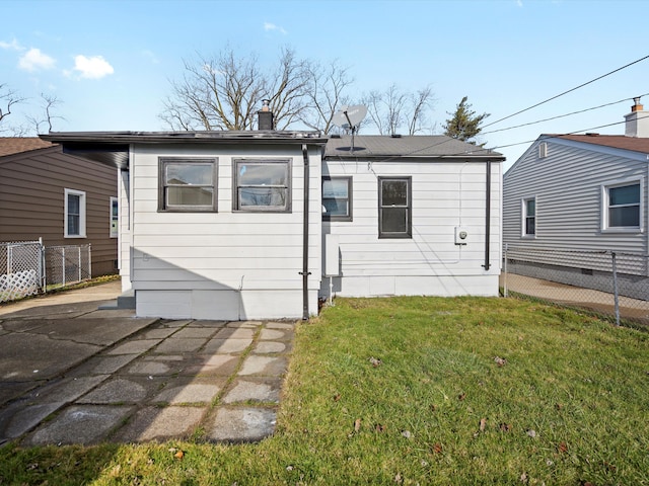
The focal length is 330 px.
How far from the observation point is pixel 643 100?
33.6ft

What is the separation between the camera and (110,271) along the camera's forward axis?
11.7 m

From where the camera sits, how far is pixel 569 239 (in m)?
9.89

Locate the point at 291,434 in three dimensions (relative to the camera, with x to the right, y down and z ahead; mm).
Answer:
(-231, 1347, 2338)

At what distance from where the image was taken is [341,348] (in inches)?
161

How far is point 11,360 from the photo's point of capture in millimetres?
3748

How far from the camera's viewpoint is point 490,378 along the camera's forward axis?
3.26 metres

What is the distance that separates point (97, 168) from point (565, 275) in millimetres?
15206

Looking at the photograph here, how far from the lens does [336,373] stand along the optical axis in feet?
11.0

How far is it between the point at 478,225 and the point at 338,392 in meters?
6.00

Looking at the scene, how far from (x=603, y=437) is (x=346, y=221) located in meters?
5.70

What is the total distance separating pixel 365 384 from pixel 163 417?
1715 millimetres

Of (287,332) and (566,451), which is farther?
(287,332)

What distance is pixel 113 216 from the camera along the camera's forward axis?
39.5ft

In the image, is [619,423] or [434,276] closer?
[619,423]

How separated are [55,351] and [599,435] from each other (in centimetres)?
545

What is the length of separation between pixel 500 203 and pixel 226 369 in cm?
684

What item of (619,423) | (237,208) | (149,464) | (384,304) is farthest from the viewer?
(384,304)

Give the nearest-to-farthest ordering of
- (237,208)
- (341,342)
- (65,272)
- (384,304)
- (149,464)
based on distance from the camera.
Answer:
(149,464), (341,342), (237,208), (384,304), (65,272)

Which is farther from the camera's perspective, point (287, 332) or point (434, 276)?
point (434, 276)

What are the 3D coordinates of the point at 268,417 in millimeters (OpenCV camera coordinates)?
(-442, 1372, 2617)

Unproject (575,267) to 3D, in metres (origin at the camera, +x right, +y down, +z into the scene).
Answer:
(7.14, 0.71, 9.48)

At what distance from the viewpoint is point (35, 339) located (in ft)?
14.7
